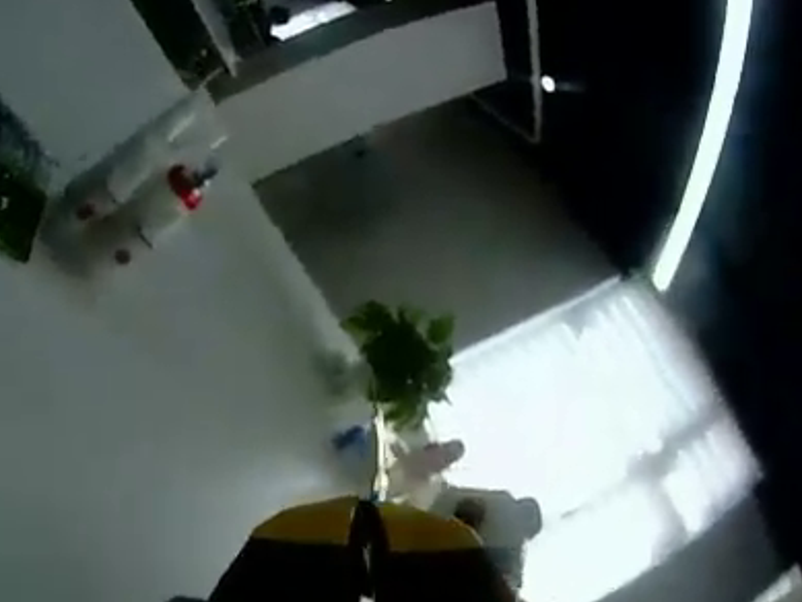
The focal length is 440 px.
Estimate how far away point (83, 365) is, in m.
0.30
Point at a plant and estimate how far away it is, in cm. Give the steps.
Pixel: (403, 347)
Endpoints: (397, 308), (397, 429)
Apparent span = 429 - 308 = 121 px
True span ~ 34.6 cm
Distance from the camera = focal length * true span / apparent span = 440 * 34.6 / 121 = 125.8 cm
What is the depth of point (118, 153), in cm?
30.3
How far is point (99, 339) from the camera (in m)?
0.34
